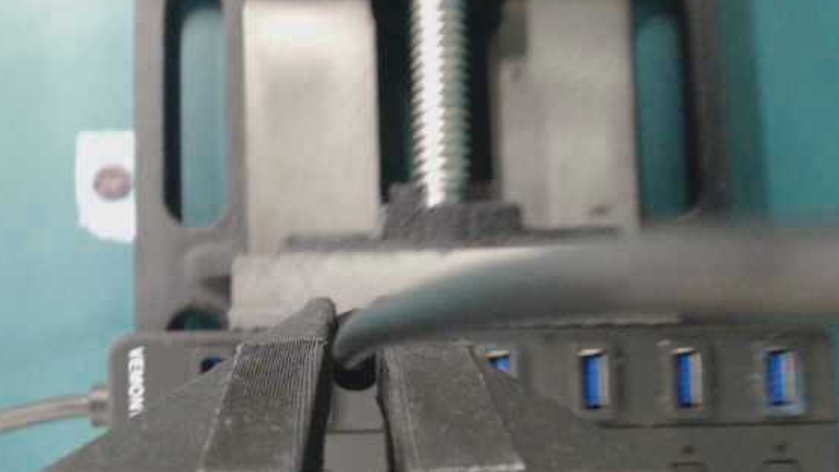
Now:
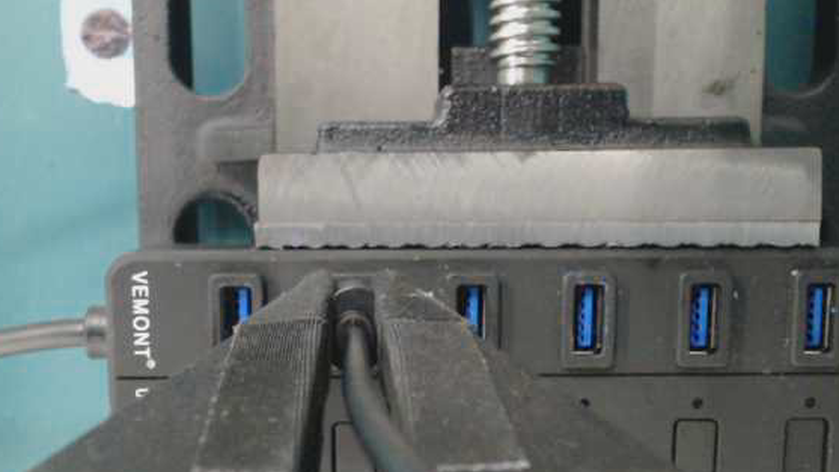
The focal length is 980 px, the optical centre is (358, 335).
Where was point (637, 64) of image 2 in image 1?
[535, 192]
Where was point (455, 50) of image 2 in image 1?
[392, 189]
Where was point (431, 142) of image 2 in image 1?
[370, 246]
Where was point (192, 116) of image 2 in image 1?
[181, 244]
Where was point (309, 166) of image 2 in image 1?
[273, 264]
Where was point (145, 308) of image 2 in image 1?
[140, 377]
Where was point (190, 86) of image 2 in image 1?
[180, 220]
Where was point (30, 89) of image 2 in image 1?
[48, 226]
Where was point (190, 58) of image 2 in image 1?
[180, 199]
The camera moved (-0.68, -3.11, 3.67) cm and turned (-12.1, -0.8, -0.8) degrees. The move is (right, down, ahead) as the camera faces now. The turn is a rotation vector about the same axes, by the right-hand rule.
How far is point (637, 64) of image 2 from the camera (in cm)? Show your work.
In image 1: (535, 192)
Lens distortion: small
With the camera's turn undone = (535, 192) rotated by (12.1, 0.8, 0.8) degrees = (563, -27)
Disparity in y = -27 - 64 = -91 px
Pixels from centre = -27 - 335 = -362 px
Depth = (focal length * move down - pixels from centre * move ahead) / disparity = (980 * (-3.11) - (-362) * 3.67) / (-91) = (-3047.8 - (-1328.54)) / (-91) = -1719.26 / (-91) = 18.9 cm
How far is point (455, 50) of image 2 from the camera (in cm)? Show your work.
In image 1: (392, 189)
Lens distortion: small
With the camera's turn undone = (392, 189) rotated by (12.1, 0.8, 0.8) degrees = (412, -32)
Disparity in y = -32 - 50 = -82 px
Pixels from centre = -32 - 335 = -367 px
Depth = (focal length * move down - pixels from centre * move ahead) / disparity = (980 * (-3.11) - (-367) * 3.67) / (-82) = (-3047.8 - (-1346.89)) / (-82) = -1700.91 / (-82) = 20.7 cm
